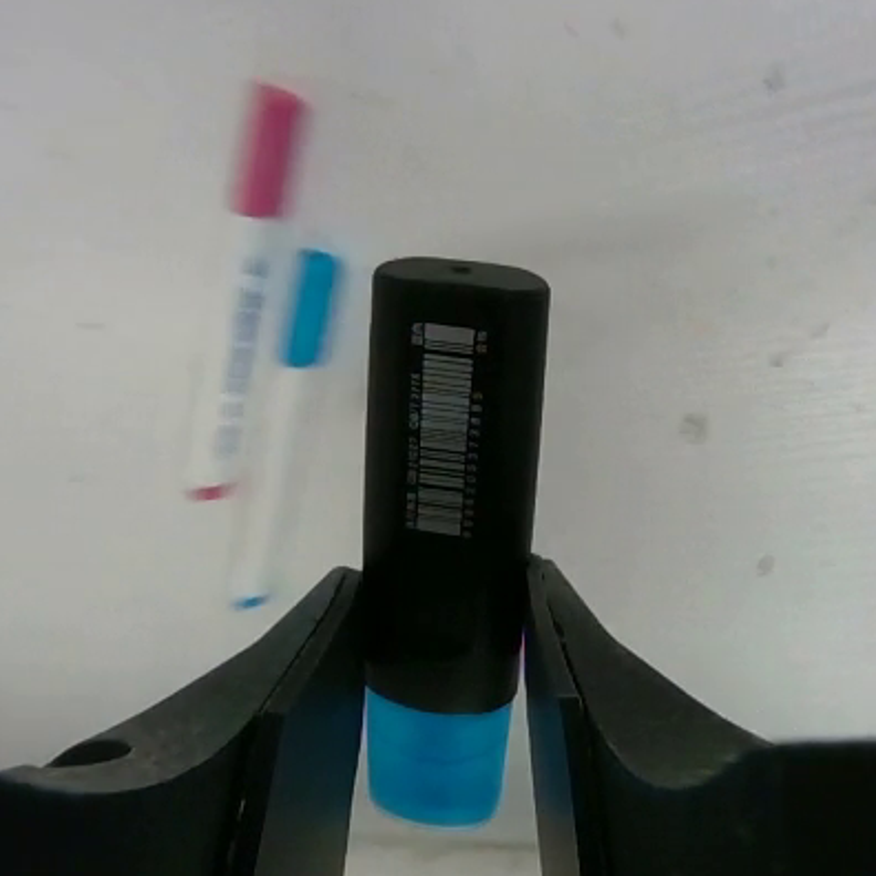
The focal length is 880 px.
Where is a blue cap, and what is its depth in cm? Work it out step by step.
Location: (319, 270)
Opposite edges: (302, 366), (319, 250)
Size in pixels = √((319 − 302)² + (366 − 250)²) = 117 px
True size ≈ 3.4 cm
Depth = focal length × true size / size in pixels = 880 × 3.4 / 117 = 25.6 cm
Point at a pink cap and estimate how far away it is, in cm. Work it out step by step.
Location: (275, 109)
Opposite edges: (254, 215), (281, 90)
Size in pixels = √((281 − 254)² + (215 − 90)²) = 128 px
True size ≈ 3.3 cm
Depth = focal length × true size / size in pixels = 880 × 3.3 / 128 = 22.7 cm
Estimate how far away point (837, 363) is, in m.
0.212
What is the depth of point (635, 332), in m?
0.221
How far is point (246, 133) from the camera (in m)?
0.223
